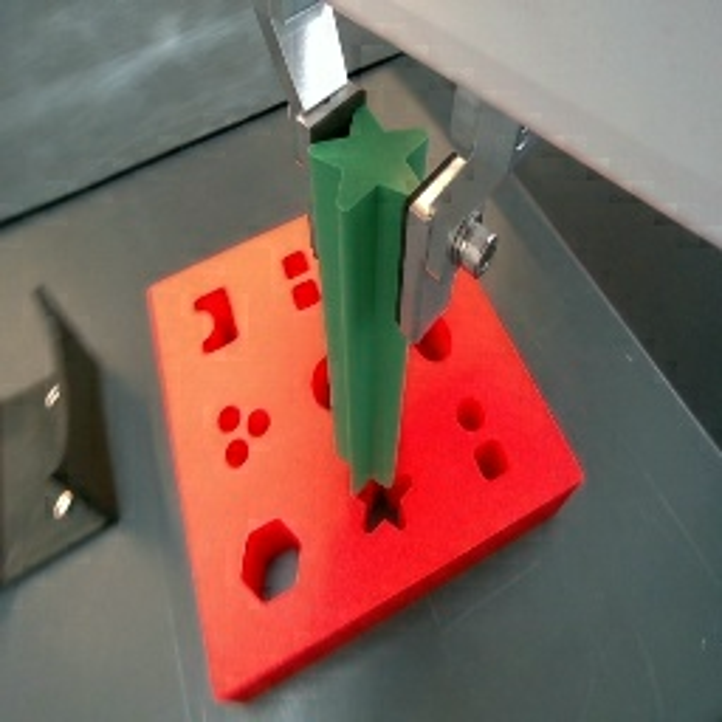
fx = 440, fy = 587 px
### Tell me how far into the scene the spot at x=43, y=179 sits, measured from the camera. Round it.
About 18 in.

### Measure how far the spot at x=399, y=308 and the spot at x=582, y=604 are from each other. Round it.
About 9 in.

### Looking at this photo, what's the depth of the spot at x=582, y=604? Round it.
About 11 in.

